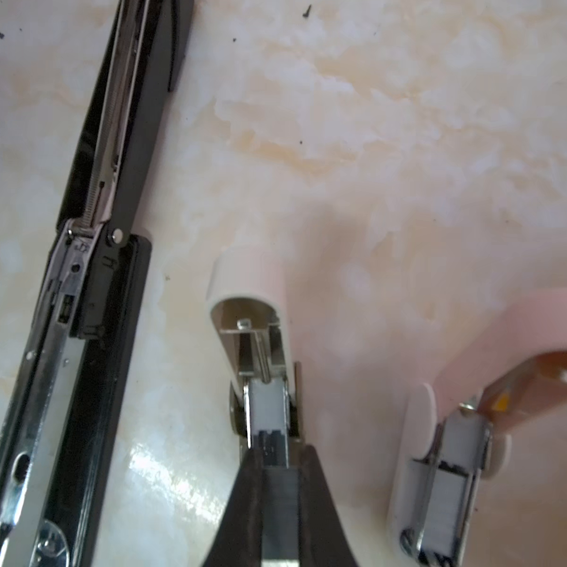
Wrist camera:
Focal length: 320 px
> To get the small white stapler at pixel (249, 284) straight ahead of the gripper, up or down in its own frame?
up
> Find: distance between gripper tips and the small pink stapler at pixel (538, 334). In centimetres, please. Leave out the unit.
7.6
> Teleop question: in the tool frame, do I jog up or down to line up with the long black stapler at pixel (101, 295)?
up
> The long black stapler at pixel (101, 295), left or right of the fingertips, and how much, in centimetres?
7.2 left
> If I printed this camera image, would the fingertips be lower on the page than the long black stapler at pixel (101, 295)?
yes
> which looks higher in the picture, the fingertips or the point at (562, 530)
the fingertips
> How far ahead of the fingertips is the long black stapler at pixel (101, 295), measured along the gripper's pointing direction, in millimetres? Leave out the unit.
55
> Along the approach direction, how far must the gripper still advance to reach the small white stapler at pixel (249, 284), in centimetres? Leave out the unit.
0.8
